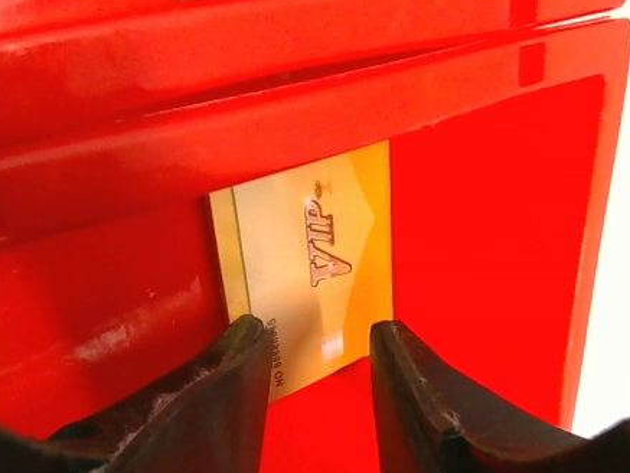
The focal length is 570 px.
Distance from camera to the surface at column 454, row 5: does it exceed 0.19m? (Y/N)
N.
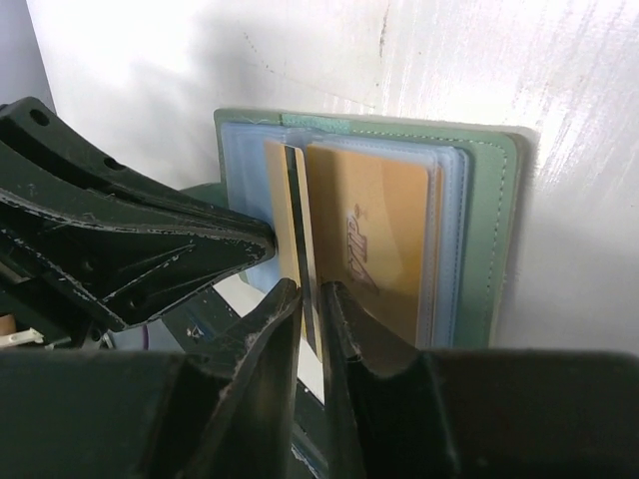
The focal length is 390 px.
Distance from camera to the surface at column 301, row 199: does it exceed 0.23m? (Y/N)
N.
